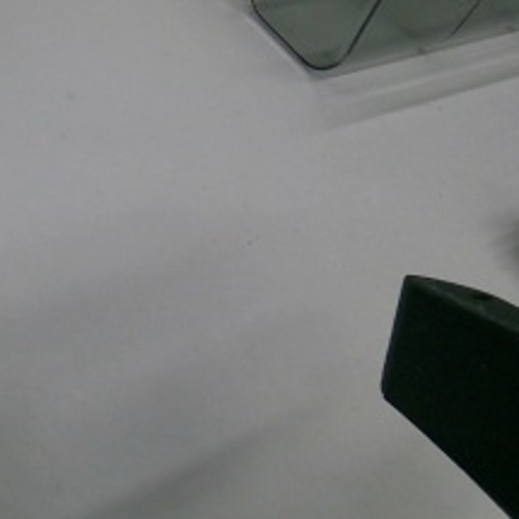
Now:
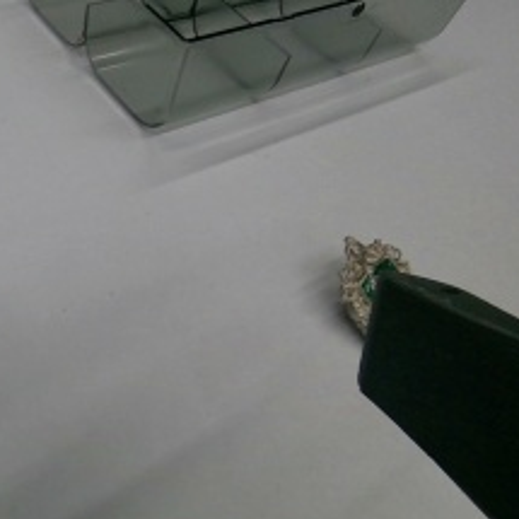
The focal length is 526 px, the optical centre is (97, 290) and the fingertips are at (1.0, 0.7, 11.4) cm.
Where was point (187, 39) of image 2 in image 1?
out of view
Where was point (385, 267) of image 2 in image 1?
out of view
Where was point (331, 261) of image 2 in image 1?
out of view
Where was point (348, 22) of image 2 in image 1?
out of view
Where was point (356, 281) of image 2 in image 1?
out of view
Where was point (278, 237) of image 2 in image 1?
[463, 190]
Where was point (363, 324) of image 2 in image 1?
out of view
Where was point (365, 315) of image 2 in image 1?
out of view
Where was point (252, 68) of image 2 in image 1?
[426, 18]
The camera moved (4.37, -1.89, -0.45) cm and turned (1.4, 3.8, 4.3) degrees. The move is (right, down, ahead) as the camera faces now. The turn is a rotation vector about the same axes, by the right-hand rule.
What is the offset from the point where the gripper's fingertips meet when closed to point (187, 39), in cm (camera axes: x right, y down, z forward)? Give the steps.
Same point in image 1: out of view, so can't triangulate
Depth ≈ 17.3 cm
Right of the camera = (x - centre x) × depth / focal length = (187 - 97) × 17.3 / 526 = 3.0 cm
Down from the camera = (y - centre y) × depth / focal length = (39 - 290) × 17.3 / 526 = -8.3 cm
Offset = (right, down, depth) - fingertips = (3.0, -8.3, 17.3) - (1.0, 0.7, 11.4) = (2.0, -9.0, 5.9) cm
If I closed now, would that point be between the fingertips? no
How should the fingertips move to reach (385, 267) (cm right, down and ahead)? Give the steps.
Same point in image 1: out of view, so can't triangulate
Depth ≈ 17.2 cm
Right of the camera = (x - centre x) × depth / focal length = (385 - 97) × 17.2 / 526 = 9.4 cm
Down from the camera = (y - centre y) × depth / focal length = (267 - 290) × 17.2 / 526 = -0.8 cm
Offset = (right, down, depth) - fingertips = (9.4, -0.8, 17.2) - (1.0, 0.7, 11.4) = (8.4, -1.5, 5.8) cm
If I closed now, would that point be between the fingertips? no
